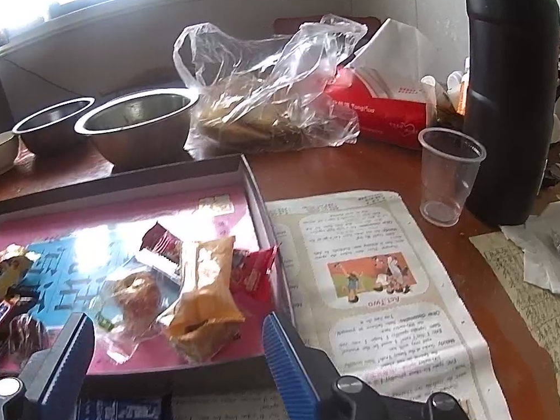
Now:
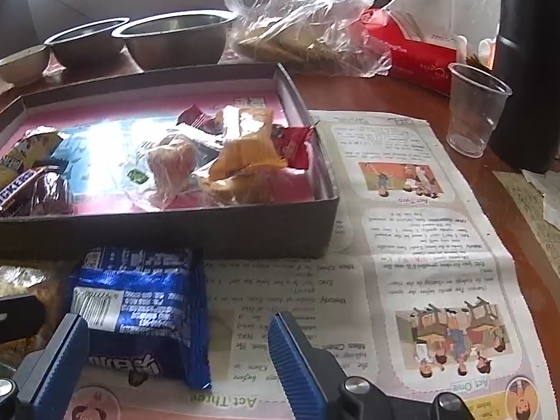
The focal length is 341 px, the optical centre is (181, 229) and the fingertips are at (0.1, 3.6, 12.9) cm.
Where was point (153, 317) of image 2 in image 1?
out of view
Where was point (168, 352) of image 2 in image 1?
out of view
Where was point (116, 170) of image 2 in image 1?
[87, 301]
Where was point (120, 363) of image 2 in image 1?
out of view
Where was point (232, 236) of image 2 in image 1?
[198, 382]
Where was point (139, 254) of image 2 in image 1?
[112, 407]
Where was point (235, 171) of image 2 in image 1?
[194, 327]
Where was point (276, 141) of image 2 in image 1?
[237, 274]
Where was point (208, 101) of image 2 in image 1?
[174, 204]
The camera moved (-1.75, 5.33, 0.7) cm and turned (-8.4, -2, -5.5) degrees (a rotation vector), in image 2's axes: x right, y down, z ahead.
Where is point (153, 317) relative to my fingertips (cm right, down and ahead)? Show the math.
Match in image 1: out of view, so can't triangulate
Depth ≈ 14.1 cm
Right of the camera = (x - centre x) * depth / focal length = (153 - 181) * 14.1 / 341 = -1.2 cm
Down from the camera = (y - centre y) * depth / focal length = (317 - 229) * 14.1 / 341 = 3.6 cm
Offset = (right, down, depth) - fingertips = (-1.2, 3.6, 14.1) - (0.1, 3.6, 12.9) = (-1.3, 0.0, 1.2) cm
Between the fingers? maybe
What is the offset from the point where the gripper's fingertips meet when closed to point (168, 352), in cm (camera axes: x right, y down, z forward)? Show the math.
Match in image 1: out of view, so can't triangulate
Depth ≈ 13.7 cm
Right of the camera ≈ -0.5 cm
Down from the camera ≈ 5.2 cm
Offset = (right, down, depth) - fingertips = (-0.5, 5.2, 13.7) - (0.1, 3.6, 12.9) = (-0.6, 1.6, 0.8) cm
Between the fingers? maybe
